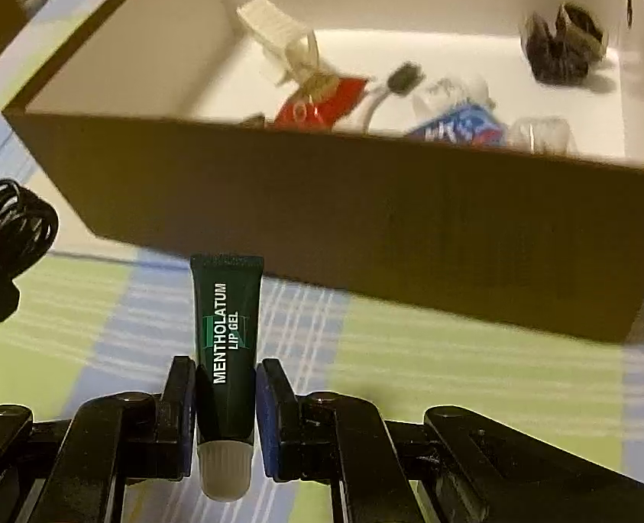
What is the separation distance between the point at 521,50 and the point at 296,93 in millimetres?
176

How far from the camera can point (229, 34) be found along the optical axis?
0.485 m

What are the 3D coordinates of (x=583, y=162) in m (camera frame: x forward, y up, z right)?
(0.176, 0.032, 0.089)

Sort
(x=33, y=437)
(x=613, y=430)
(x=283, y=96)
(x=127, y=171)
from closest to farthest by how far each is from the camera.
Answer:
(x=33, y=437) → (x=613, y=430) → (x=127, y=171) → (x=283, y=96)

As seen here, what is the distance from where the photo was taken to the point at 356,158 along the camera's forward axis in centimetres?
21.5

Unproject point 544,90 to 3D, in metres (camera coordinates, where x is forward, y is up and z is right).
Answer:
(0.365, 0.115, 0.158)

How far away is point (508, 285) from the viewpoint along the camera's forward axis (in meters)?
0.250

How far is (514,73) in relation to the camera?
38.1 cm

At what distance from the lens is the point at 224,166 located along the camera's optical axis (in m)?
0.250

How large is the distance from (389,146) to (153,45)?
270 millimetres

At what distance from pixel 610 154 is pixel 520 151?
0.597 ft

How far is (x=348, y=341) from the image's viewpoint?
11.58 inches

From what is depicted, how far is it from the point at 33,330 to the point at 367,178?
0.246 m

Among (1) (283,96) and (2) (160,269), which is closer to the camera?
(2) (160,269)

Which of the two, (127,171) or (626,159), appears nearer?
(127,171)

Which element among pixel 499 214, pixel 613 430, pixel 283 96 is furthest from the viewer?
pixel 283 96

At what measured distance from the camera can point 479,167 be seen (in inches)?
7.72

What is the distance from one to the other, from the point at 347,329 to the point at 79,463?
0.233 metres

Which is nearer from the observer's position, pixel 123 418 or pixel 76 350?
pixel 123 418

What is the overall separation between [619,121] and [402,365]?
8.60 inches

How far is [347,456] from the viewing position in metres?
0.079

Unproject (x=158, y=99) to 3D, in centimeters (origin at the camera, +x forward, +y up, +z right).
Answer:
(41.2, 12.4, -12.3)

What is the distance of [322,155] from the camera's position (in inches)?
8.69
